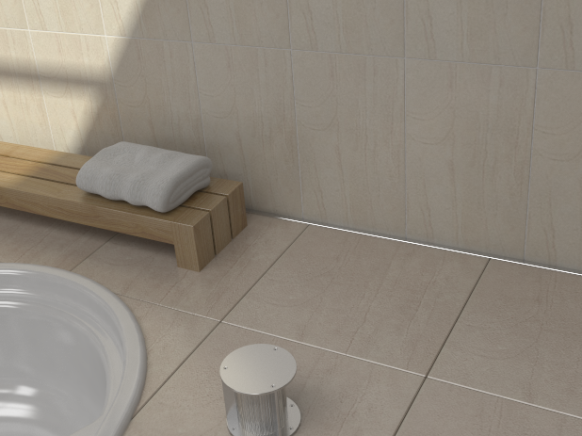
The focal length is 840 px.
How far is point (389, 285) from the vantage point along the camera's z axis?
81.6 inches

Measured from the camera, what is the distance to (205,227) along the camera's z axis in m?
2.17

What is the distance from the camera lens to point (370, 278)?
2107 millimetres

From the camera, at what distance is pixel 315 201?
2.34 meters

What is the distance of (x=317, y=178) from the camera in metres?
2.30

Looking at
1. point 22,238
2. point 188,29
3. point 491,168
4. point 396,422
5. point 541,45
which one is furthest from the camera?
point 22,238

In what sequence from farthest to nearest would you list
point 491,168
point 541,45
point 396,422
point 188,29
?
point 188,29, point 491,168, point 541,45, point 396,422

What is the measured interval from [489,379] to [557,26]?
2.49ft

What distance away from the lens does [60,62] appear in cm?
252

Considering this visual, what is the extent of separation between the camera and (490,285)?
205cm

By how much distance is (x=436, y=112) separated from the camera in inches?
80.5

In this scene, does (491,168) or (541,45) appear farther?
(491,168)

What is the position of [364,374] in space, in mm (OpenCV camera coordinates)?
(154, 329, 1793)

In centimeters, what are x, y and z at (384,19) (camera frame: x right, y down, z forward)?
(22, -47, 199)

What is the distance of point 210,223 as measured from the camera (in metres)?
2.19

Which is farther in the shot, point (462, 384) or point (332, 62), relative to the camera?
point (332, 62)

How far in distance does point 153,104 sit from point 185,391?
0.98m

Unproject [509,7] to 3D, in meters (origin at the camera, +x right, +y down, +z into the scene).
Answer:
(0.47, -0.46, 1.85)

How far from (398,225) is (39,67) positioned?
1231 mm

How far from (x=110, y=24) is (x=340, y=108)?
73cm

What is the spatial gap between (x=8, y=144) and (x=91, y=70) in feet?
1.41

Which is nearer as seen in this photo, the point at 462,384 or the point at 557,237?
the point at 462,384

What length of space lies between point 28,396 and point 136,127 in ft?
2.78
